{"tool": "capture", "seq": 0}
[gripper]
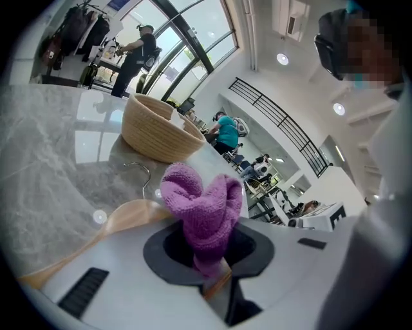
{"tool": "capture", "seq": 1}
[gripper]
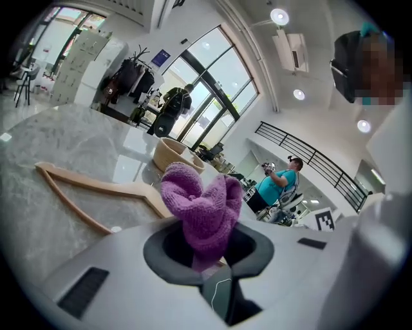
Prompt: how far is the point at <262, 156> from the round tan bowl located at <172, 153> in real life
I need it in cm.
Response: 658.9 cm

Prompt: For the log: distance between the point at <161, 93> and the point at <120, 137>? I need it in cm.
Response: 276.0 cm

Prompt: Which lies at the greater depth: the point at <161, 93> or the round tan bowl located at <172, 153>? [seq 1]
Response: the point at <161, 93>

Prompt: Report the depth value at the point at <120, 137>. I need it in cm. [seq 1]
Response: 31.5 cm

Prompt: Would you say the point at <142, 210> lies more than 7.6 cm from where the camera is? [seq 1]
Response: yes

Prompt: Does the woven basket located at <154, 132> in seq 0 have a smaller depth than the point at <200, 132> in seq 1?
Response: yes

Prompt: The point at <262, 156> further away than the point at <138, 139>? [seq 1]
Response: yes

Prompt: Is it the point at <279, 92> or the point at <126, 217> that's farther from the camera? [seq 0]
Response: the point at <279, 92>

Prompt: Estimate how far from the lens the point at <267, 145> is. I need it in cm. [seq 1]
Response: 422.8 cm

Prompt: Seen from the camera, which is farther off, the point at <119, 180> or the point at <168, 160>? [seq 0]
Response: the point at <168, 160>

